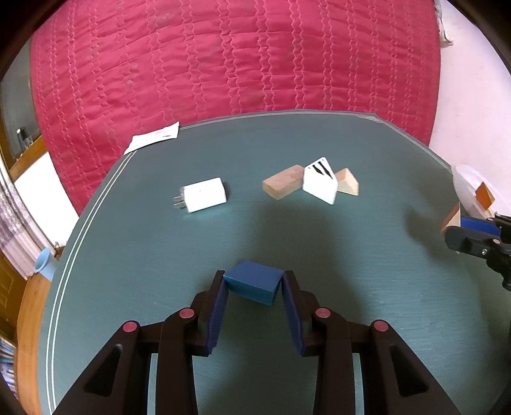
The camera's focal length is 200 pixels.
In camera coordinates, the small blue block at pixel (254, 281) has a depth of 0.108 meters.
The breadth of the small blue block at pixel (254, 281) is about 0.031 meters.
